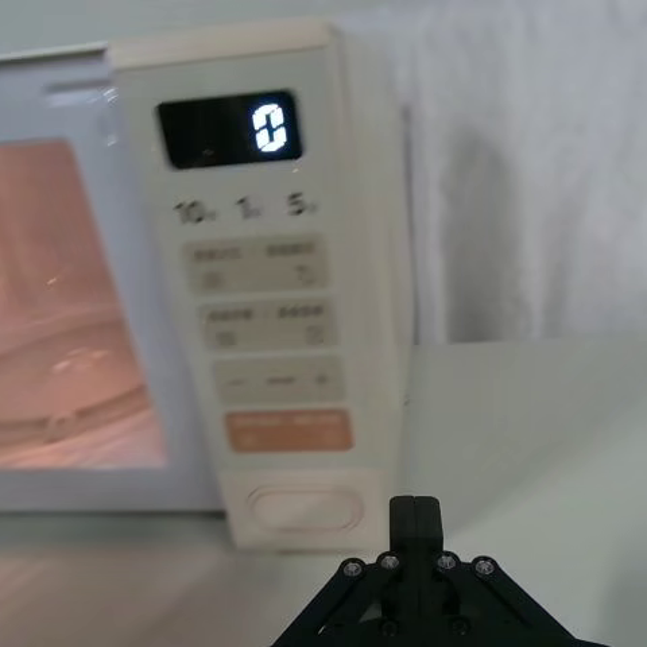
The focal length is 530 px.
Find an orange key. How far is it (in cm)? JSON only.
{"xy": [290, 432], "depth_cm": 24.4}
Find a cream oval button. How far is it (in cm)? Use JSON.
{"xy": [305, 507], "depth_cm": 26.3}
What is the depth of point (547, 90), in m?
0.491
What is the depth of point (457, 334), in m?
0.600
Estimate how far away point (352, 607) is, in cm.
12.7
